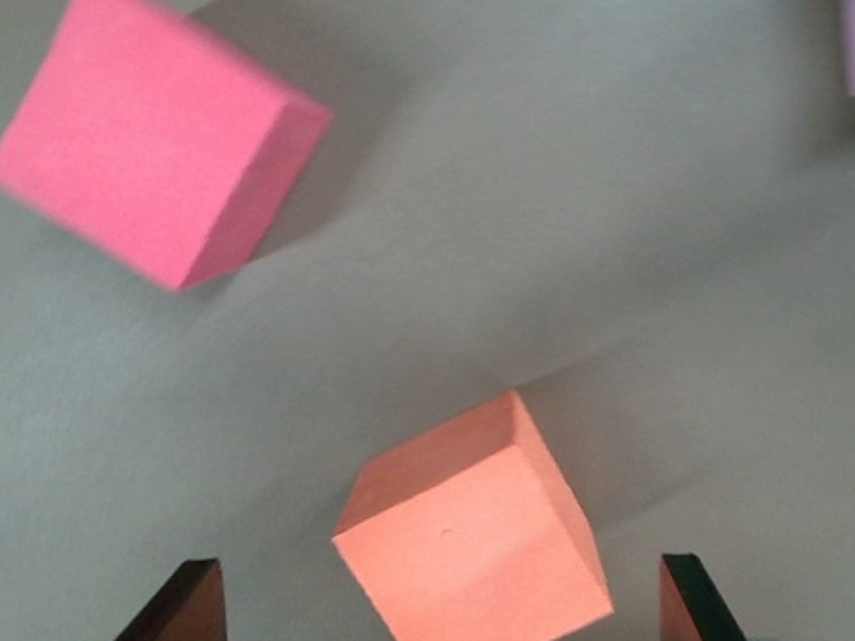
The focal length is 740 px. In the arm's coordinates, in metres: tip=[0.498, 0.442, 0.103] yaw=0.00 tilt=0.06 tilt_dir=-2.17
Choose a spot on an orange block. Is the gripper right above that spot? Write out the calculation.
Orange block: at (462, 535)
Where the gripper would land: (456, 484)
Offset right in the picture ~ 0.001 m
Offset up in the picture ~ -0.015 m
Picture right, in the arm's axes = (cos(yaw), sin(yaw)) = (cos(0.00), sin(0.00)) = (1.000, 0.000)
Picture up, in the arm's axes = (-sin(yaw), cos(yaw)) = (0.000, 1.000)
Move = offset right * picture right + offset up * picture up = 0.001 * (1.000, 0.000) + (-0.015) * (0.000, 1.000) = (0.001, -0.015) m
New position = tip + move = (0.498, 0.442) + (0.001, -0.015) = (0.499, 0.427) m
Distance to move = sqrt(0.001**2 + (-0.015)**2) = 0.015 m
Lined up (within 0.02 m)? 0.015 < 0.02, so yes
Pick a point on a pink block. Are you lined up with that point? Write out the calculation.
Pink block: at (153, 142)
Where the gripper would land: (456, 484)
Offset right in the picture ~ -0.079 m
Offset up in the picture ~ 0.096 m
Picture right, in the arm's axes = (cos(yaw), sin(yaw)) = (cos(0.00), sin(0.00)) = (1.000, 0.000)
Picture up, in the arm's axes = (-sin(yaw), cos(yaw)) = (0.000, 1.000)
Move = offset right * picture right + offset up * picture up = -0.079 * (1.000, 0.000) + 0.096 * (0.000, 1.000) = (-0.079, 0.096) m
New position = tip + move = (0.498, 0.442) + (-0.079, 0.096) = (0.419, 0.538) m
Distance to move = sqrt((-0.079)**2 + 0.096**2) = 0.124 m
Lined up (within 0.02 m)? 0.124 >= 0.02, so no
